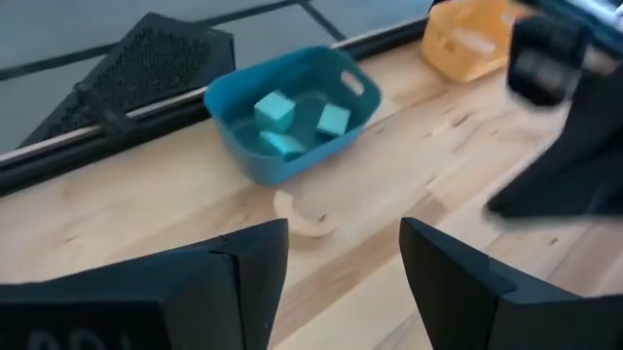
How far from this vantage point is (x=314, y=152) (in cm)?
29.0

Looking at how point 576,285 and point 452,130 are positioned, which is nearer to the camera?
point 576,285

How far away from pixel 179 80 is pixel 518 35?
28.35 inches

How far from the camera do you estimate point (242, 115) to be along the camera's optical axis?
332 millimetres

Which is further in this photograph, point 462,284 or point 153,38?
point 153,38

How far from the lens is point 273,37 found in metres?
1.783

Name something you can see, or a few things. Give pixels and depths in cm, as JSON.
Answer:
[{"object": "teal tray", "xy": [291, 111], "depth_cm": 32.2}]

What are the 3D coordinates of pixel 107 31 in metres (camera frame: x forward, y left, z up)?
(1.637, 1.086, 0.770)

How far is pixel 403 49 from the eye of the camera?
45.6 cm

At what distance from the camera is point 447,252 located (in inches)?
3.02

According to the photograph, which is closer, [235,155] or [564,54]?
[564,54]

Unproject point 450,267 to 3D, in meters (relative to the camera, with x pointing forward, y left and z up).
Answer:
(0.072, -0.031, -0.021)

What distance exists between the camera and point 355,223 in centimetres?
29.8

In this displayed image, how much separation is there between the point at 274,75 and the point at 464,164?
23.3 centimetres

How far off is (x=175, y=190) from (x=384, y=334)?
219 millimetres

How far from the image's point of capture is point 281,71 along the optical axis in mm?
330

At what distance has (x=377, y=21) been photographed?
2020mm

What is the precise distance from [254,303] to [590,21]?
75.8 cm
